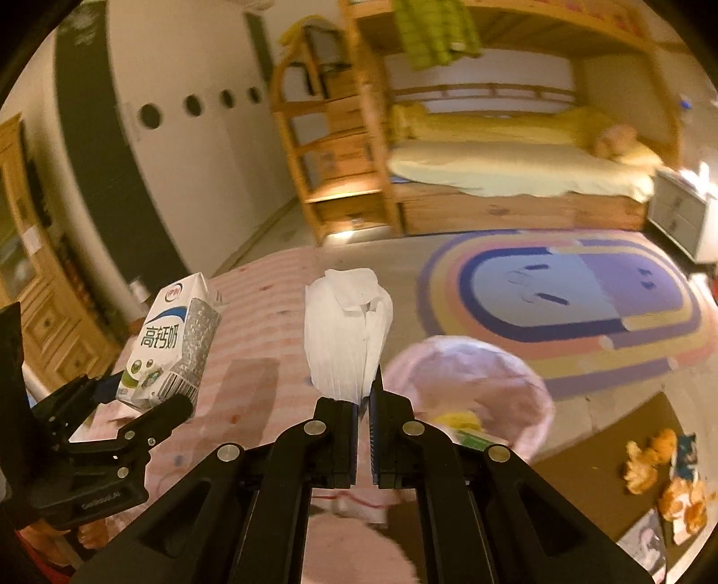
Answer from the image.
Q1. Could you figure out which of the pale pink bag seen at (476, 378) and point (427, 237) is farther away? Tell me briefly.
A1. Point (427, 237) is more distant.

Q2. How far off is the crumpled white tissue seen at (346, 333) from whoever took this picture? Tell me briefly.
A2. I'd say 113 millimetres.

Q3. Check whether point (333, 479) lies at a greater depth than the striped oval rug seen at (561, 306). Answer yes or no.
A3. no

Q4. how far the crumpled white tissue seen at (346, 333) from the wooden bunk bed seen at (516, 171)
Tell me briefly.
A4. Best guess: 1306 millimetres.

Q5. How far away does the wooden bunk bed seen at (516, 171) sit from the point where this was shot? Tell me briefly.
A5. About 1014 millimetres.

